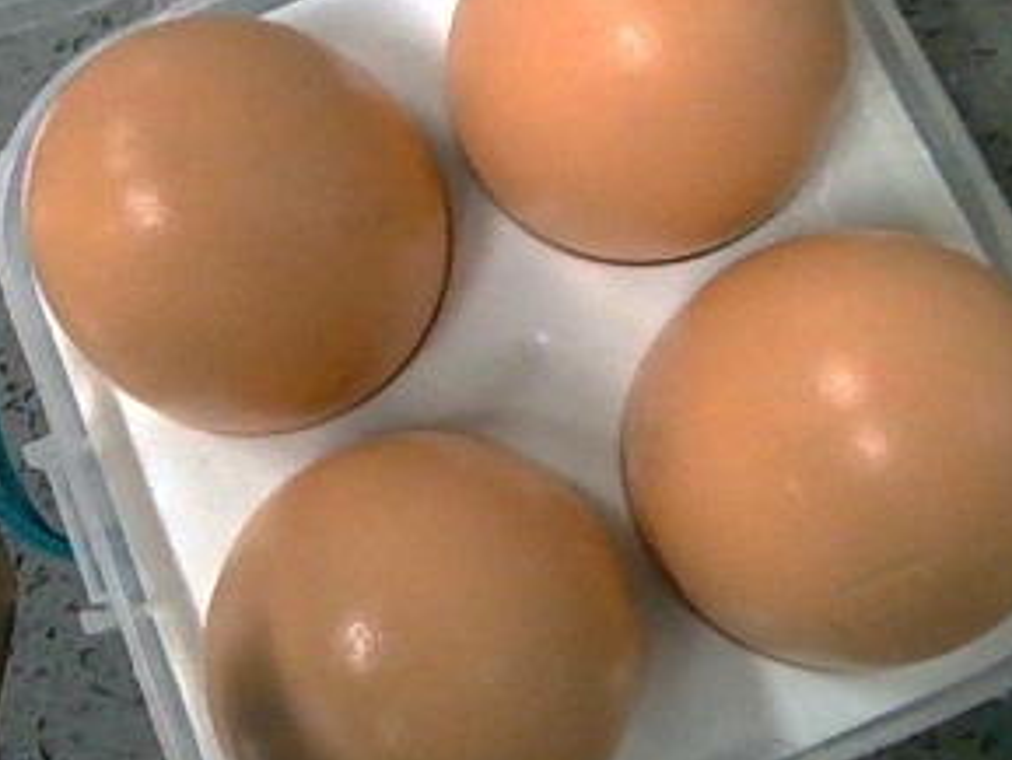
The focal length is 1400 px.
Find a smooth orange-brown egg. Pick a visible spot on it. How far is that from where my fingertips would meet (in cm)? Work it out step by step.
Where the fingertips would meet: pixel (549, 565), depth ≈ 10.0 cm
Smooth orange-brown egg: pixel (421, 649), depth ≈ 11.8 cm
Ahead = object depth - fingertip depth = 11.8 - 10.0 = 1.8 cm
Right of the fingertips ≈ -0.9 cm
Down from the fingertips ≈ 1.1 cm
Straight-line distance = √(ahead² + right² + down²) = √(1.8² + (-0.9)² + 1.1²) = 2.3 cm
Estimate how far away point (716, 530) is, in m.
0.12
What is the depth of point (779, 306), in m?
0.12
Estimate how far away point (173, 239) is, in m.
0.13
